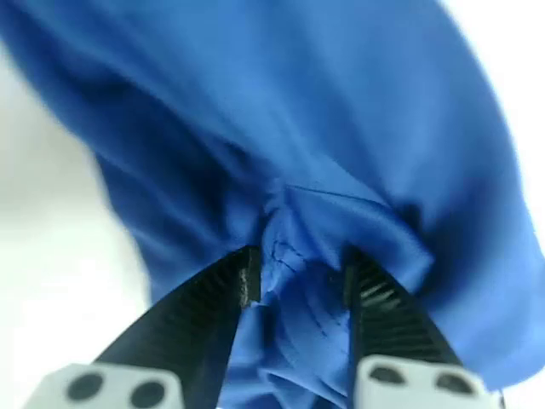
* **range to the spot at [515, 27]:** 12.9 centimeters.
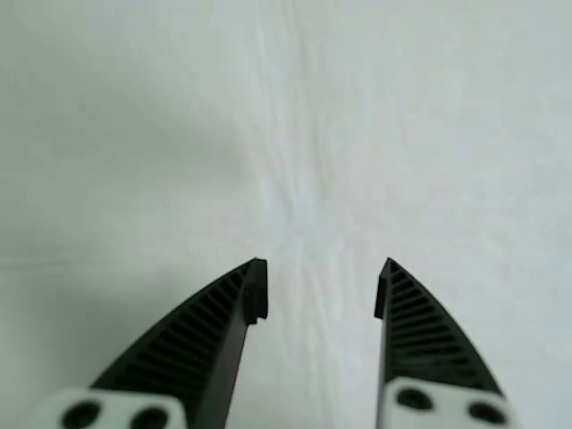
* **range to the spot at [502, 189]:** 18.2 centimeters.
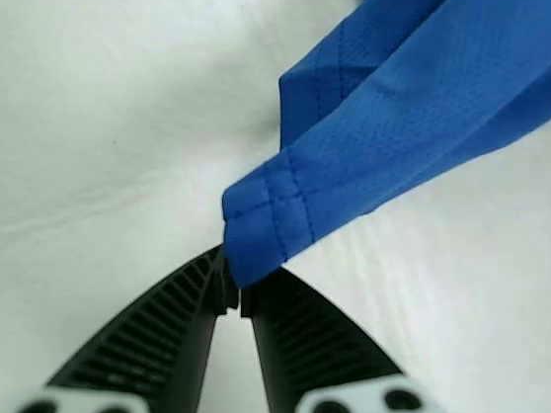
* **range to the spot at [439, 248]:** 18.3 centimeters.
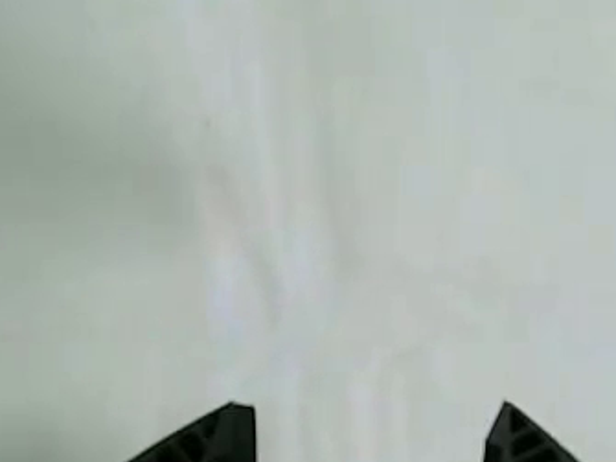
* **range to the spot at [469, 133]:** 18.0 centimeters.
